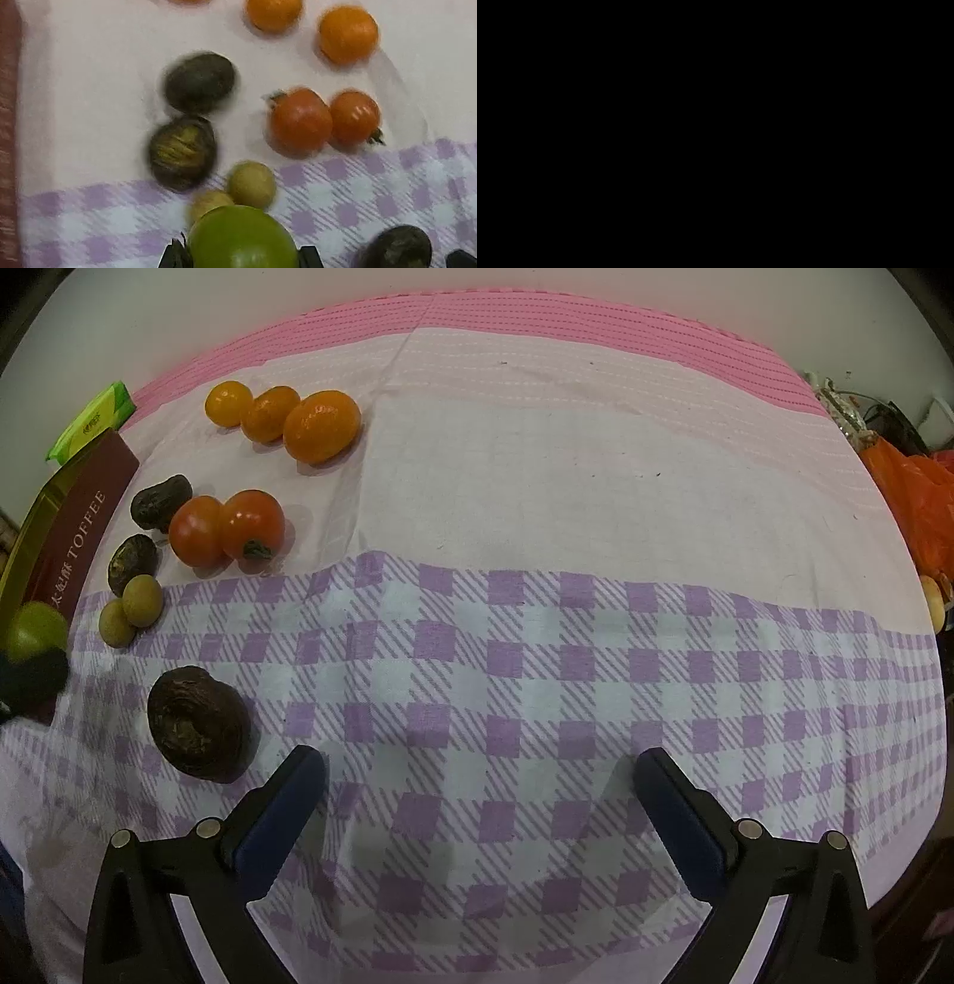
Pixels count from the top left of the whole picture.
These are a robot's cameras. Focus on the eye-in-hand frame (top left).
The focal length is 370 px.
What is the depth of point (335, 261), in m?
0.178
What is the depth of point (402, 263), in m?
0.155
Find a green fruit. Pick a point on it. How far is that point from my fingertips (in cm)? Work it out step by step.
Where the fingertips would meet: at (241, 258), depth ≈ 13.1 cm
Green fruit: at (243, 265), depth ≈ 10.6 cm
Ahead = object depth − fingertip depth = 10.6 − 13.1 = -2.5 cm
Right of the fingertips ≈ 0.1 cm
Down from the fingertips ≈ -0.4 cm
Total distance = √(ahead² + right² + down²) = √((-2.5)² + 0.1² + (-0.4)²) = 2.5 cm
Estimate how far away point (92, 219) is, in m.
0.167
